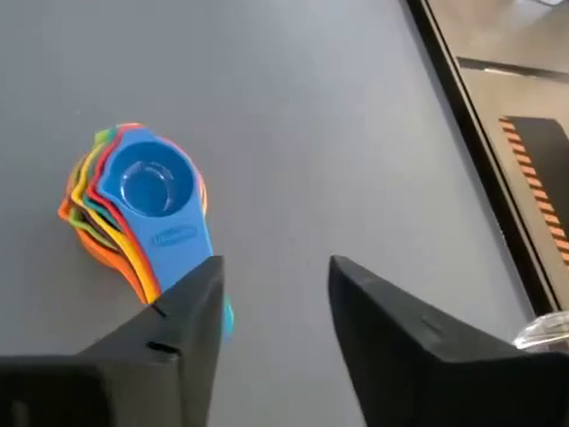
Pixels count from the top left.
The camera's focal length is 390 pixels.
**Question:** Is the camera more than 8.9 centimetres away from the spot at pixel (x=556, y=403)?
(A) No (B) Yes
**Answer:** (A) No

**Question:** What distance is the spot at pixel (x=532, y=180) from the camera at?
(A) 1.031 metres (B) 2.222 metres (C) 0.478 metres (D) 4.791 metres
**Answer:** (B) 2.222 metres

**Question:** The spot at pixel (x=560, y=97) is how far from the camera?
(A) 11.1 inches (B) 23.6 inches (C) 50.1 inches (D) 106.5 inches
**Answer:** (D) 106.5 inches

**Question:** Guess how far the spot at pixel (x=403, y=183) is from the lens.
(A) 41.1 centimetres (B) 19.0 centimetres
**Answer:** (A) 41.1 centimetres

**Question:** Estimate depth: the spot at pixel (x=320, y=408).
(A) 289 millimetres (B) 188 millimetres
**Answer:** (A) 289 millimetres

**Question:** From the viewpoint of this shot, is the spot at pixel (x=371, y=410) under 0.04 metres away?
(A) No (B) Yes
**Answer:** (A) No

